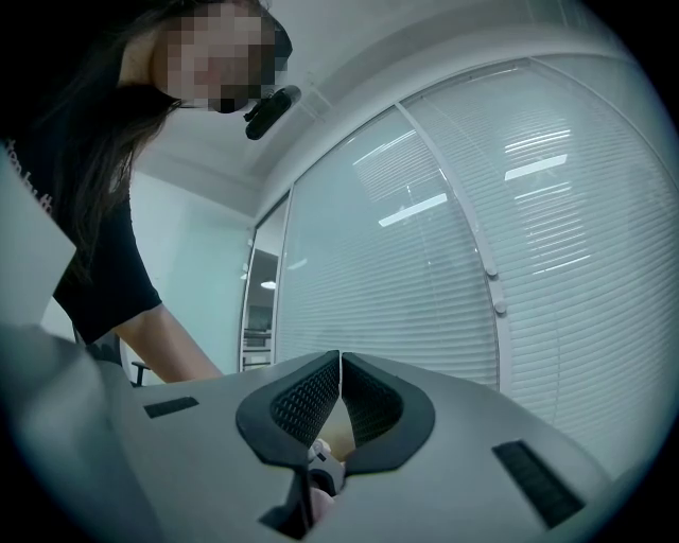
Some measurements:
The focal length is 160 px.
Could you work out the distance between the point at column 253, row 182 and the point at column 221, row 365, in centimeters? Approximately 236.4 centimeters.
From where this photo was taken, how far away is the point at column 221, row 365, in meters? About 1.239 meters from the camera.
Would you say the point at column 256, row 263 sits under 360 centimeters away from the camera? Yep.
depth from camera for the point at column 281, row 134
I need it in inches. 63.5 inches, roughly.
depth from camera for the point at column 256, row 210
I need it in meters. Around 1.955 meters.
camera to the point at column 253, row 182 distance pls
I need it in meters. 2.005 meters from the camera.
